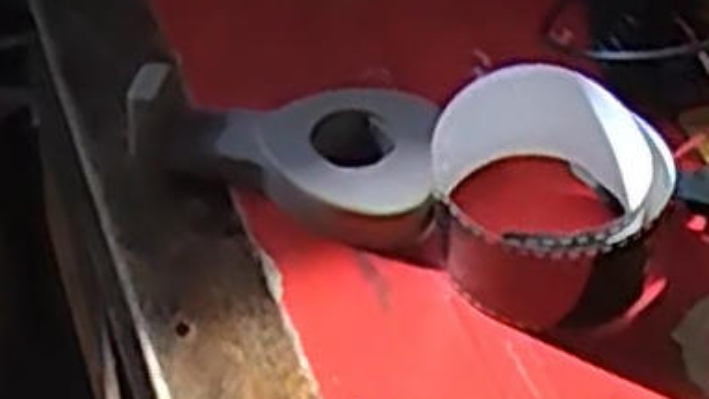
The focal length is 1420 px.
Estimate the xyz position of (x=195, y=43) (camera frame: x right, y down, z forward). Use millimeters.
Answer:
(-56, -55, 497)

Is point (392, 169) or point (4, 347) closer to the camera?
point (392, 169)

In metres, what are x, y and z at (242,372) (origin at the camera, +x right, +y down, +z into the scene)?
(-0.030, 0.046, 0.382)

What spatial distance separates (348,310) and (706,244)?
108mm

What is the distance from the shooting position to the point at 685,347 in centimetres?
38.6

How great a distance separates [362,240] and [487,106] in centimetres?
5.2

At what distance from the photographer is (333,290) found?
39.7 cm

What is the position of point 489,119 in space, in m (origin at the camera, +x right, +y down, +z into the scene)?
(0.037, -0.022, 0.390)

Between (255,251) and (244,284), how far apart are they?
11 mm

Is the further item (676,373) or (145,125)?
(145,125)

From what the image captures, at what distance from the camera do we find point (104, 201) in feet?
1.396

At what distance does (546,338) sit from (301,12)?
170 mm

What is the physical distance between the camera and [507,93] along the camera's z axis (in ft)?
1.277

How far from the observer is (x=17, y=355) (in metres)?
1.376

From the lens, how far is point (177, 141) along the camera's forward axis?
42.5cm

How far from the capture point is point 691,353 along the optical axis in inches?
15.15

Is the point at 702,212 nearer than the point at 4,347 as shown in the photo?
Yes

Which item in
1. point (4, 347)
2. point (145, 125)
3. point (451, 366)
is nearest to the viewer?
point (451, 366)

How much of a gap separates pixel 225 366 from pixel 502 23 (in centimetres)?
15.8

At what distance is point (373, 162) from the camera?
416mm

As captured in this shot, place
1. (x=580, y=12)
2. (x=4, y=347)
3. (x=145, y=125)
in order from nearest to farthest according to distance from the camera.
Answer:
(x=145, y=125), (x=580, y=12), (x=4, y=347)

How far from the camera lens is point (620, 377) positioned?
0.378 metres

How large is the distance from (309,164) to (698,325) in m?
0.118
